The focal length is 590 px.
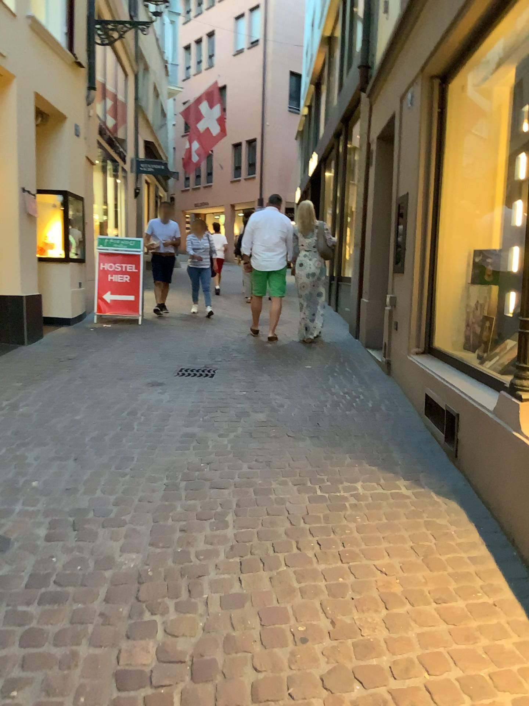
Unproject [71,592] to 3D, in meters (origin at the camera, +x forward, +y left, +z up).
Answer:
(2.12, 0.69, -0.89)

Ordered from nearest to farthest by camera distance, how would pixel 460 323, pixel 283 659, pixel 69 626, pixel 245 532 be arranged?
pixel 283 659 → pixel 69 626 → pixel 245 532 → pixel 460 323

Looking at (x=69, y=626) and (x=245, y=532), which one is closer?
(x=69, y=626)

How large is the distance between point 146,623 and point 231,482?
115 centimetres

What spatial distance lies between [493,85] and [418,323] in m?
1.78

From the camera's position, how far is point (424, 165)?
14.7 feet

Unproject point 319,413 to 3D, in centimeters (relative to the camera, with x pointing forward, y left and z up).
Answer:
(425, -41, -49)

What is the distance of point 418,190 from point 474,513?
269 cm

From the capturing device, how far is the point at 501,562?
2.32 metres

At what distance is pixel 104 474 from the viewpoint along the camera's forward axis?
3133 mm

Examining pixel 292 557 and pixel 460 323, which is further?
pixel 460 323

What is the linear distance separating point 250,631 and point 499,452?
1.35 meters

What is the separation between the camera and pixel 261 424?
13.1 feet

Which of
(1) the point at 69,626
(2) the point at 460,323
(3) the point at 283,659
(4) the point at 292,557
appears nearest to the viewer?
(3) the point at 283,659

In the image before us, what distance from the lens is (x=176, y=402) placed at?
14.6 ft

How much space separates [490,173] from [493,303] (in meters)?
1.07

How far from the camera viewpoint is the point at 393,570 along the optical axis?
227 cm

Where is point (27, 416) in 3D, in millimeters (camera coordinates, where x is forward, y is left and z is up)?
(3936, 1577, -475)

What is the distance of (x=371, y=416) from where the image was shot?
4184 mm

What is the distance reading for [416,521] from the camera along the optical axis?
2.65 meters

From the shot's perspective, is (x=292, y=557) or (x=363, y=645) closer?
(x=363, y=645)

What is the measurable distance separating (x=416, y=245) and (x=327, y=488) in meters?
2.30

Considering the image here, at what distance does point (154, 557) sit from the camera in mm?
2373
